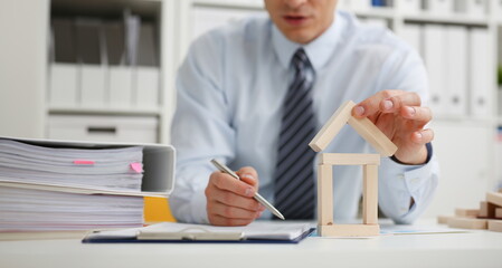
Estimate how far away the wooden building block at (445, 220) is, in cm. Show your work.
Edges: (437, 216), (455, 217)
True span ≈ 2.8 cm
Apparent span = √((455 − 437)² + (217 − 216)²) = 18 px
Focal length ≈ 860 px
Distance = focal length × true span ÷ apparent span = 860 × 2.8 ÷ 18 = 133.8 cm
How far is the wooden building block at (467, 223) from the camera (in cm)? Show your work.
Edges: (447, 221), (487, 224)
True span ≈ 5.9 cm
Apparent span = √((487 − 447)² + (224 − 221)²) = 40 px
Distance = focal length × true span ÷ apparent span = 860 × 5.9 ÷ 40 = 126.8 cm
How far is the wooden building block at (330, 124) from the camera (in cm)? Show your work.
Edges: (353, 102), (313, 150)
True span ≈ 7.9 cm
Apparent span = √((353 − 313)² + (150 − 102)²) = 62 px
Distance = focal length × true span ÷ apparent span = 860 × 7.9 ÷ 62 = 109.6 cm
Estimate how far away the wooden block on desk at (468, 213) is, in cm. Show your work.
Edges: (454, 212), (479, 213)
True span ≈ 3.9 cm
Apparent span = √((479 − 454)² + (213 − 212)²) = 25 px
Distance = focal length × true span ÷ apparent span = 860 × 3.9 ÷ 25 = 134.2 cm
